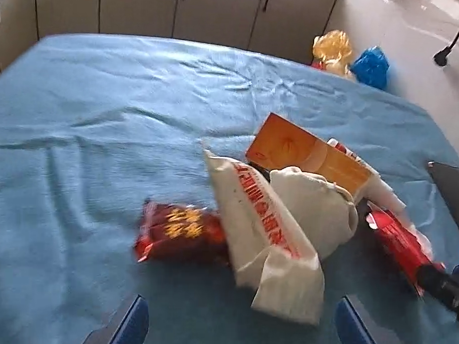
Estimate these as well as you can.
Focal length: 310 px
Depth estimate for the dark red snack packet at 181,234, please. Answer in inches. 6.9in from the camera.
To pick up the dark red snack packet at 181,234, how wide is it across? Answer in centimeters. 3.5cm wide.
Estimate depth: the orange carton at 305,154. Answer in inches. The orange carton at 305,154 sits about 9.5in away.
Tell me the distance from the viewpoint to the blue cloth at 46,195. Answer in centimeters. 19.8cm from the camera.
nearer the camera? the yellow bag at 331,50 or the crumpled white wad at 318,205 It's the crumpled white wad.
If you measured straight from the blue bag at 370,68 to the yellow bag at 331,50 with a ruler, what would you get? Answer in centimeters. About 12.2cm.
